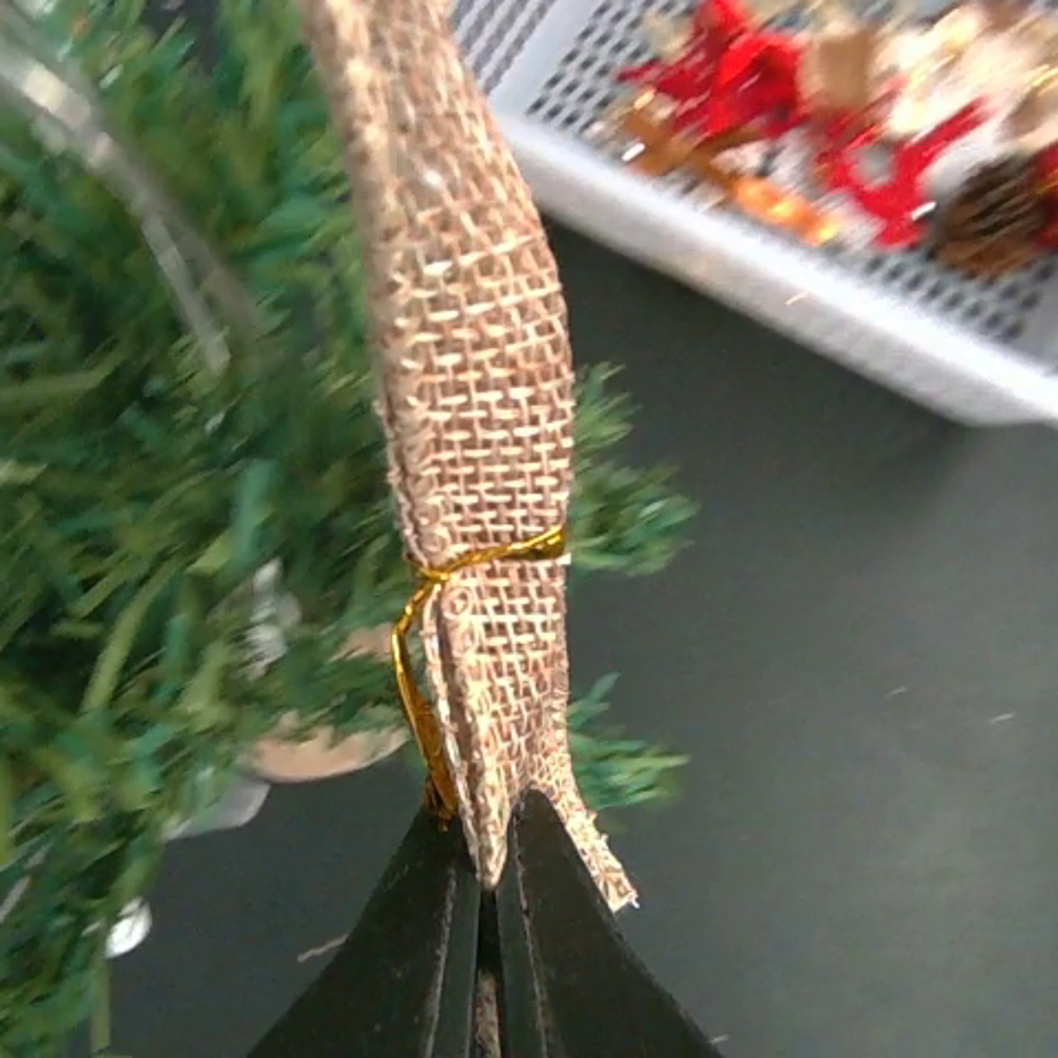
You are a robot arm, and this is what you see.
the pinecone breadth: 1.7 inches.
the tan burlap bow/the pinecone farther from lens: The pinecone.
